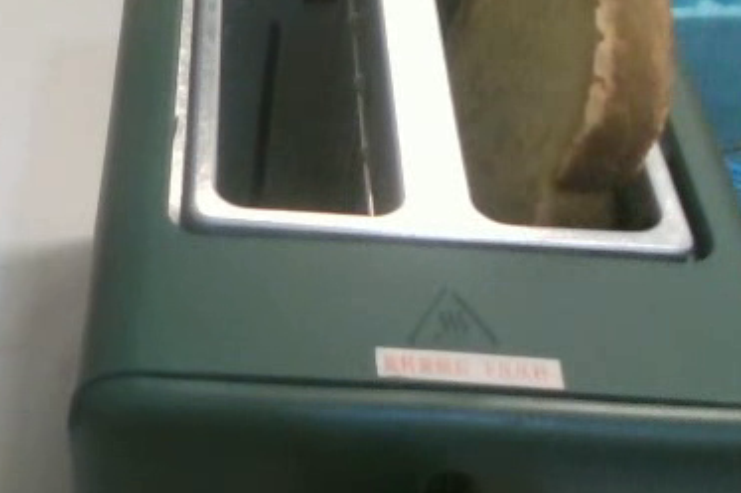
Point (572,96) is 16.3 centimetres above the work surface.
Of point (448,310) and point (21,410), point (21,410) is lower.
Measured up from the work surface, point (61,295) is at 0.0 centimetres.
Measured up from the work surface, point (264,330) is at 15.5 centimetres.
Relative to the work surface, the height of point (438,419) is 15.2 centimetres.
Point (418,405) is 15.3 centimetres above the work surface.
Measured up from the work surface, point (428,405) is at 15.4 centimetres.
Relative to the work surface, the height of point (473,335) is 15.5 centimetres.
